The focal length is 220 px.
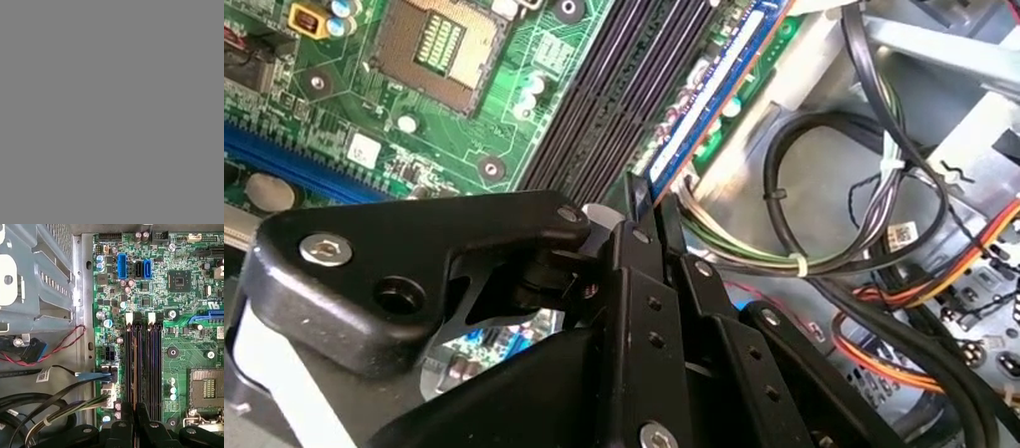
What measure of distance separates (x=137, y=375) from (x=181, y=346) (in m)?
0.054

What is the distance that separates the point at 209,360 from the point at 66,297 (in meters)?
0.155

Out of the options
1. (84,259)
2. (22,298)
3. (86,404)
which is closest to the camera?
(22,298)

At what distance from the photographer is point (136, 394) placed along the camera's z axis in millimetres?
214

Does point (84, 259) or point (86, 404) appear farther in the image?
point (84, 259)

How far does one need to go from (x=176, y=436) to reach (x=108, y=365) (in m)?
0.118

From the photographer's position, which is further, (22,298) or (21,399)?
(21,399)

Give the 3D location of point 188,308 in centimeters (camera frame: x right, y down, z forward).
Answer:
(7.8, -2.7, 21.6)

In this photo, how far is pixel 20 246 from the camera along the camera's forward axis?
0.317 ft

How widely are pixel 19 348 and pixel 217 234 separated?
213 mm

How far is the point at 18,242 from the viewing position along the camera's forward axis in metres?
0.094

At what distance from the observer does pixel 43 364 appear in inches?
9.16

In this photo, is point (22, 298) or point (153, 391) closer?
point (22, 298)

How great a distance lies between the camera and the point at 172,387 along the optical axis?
0.712 ft

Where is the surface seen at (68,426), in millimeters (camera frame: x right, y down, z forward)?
(-48, 99, 231)

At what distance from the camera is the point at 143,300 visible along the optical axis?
21.5 cm

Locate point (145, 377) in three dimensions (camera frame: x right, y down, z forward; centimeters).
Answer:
(3.4, 4.2, 21.5)

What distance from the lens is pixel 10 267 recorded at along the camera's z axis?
0.075m

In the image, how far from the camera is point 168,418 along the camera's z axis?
220 mm

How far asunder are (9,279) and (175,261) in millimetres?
178

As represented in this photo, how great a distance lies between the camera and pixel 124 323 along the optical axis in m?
0.217

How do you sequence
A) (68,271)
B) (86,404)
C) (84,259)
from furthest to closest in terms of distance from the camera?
(84,259), (68,271), (86,404)

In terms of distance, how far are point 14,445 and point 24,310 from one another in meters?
0.192
